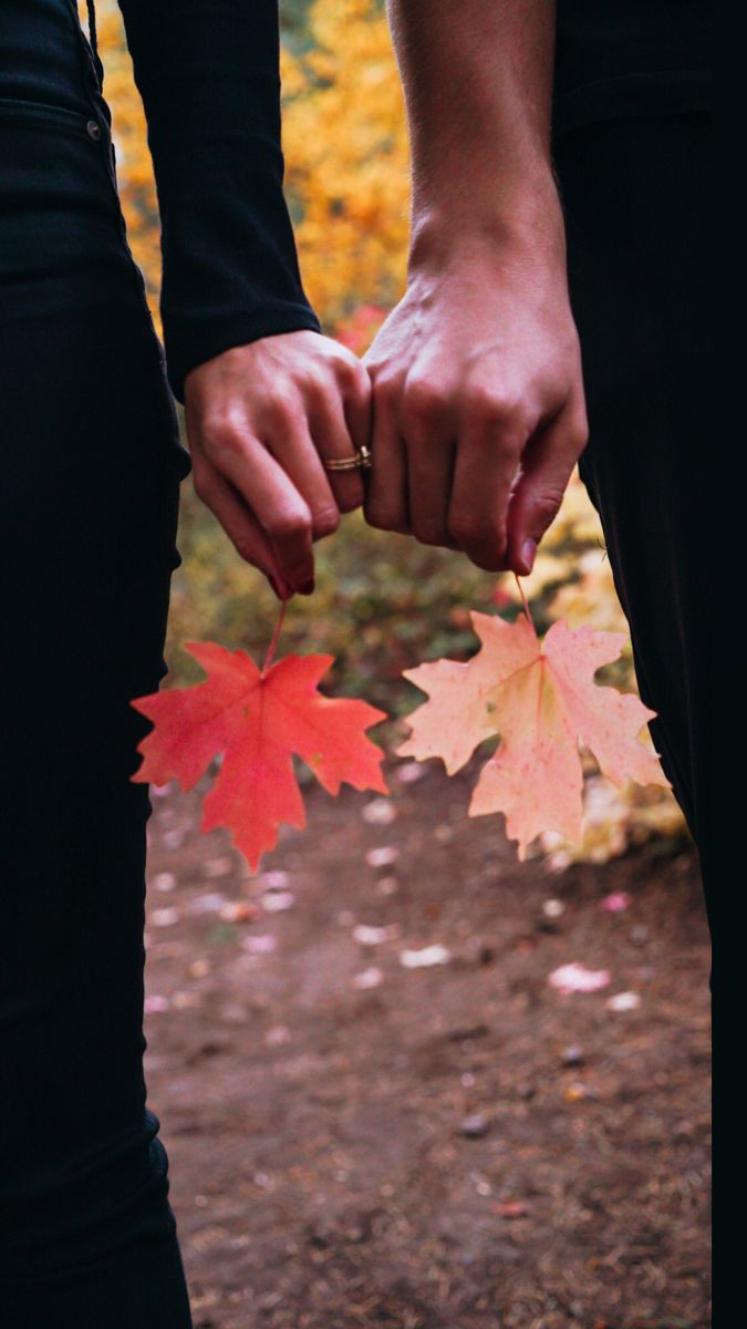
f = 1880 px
[INFO] depth order the point at (746, 731) vs the red maple leaf at (257, 740) - farther: The red maple leaf at (257, 740).
[INFO] the point at (6, 196) distance from lens: 71.3 cm.
[INFO] the pale orange maple leaf at (532, 723) depth (from camera): 78.4 cm.
